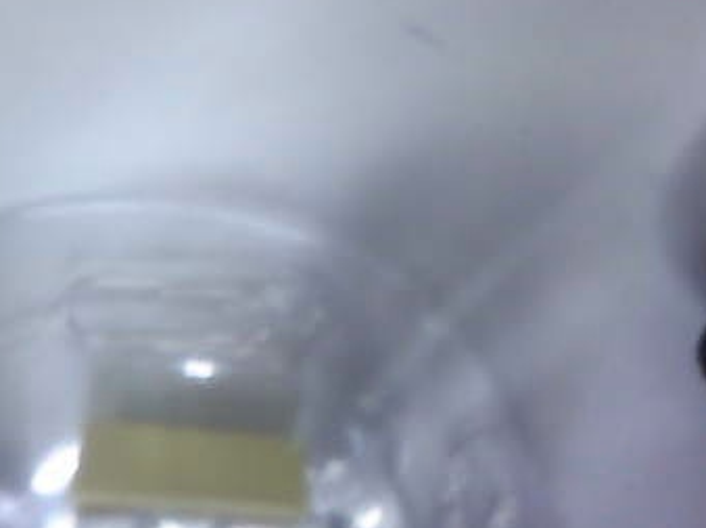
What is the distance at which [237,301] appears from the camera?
0.346ft

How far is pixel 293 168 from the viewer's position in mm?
99

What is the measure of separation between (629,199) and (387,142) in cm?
2.8

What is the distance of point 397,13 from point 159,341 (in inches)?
1.76

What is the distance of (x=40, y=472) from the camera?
0.11 m

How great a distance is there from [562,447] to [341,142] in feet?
0.15

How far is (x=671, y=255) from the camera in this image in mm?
110

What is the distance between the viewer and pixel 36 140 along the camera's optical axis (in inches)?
3.68

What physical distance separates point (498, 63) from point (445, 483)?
52 mm

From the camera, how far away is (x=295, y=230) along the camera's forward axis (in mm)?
102

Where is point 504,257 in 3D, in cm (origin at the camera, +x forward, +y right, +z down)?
(10.7, 1.7, -0.1)

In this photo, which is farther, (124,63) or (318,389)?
(318,389)

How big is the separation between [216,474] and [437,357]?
0.03 meters

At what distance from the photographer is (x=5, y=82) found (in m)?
0.09

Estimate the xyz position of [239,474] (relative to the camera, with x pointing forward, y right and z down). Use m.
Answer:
(0.113, -0.013, 0.025)

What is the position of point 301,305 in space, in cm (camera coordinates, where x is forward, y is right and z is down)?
(10.7, -0.6, 0.5)

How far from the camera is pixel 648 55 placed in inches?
3.96

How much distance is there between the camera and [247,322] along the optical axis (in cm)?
10.7

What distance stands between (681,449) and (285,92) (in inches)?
2.58

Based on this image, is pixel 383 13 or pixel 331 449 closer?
pixel 383 13
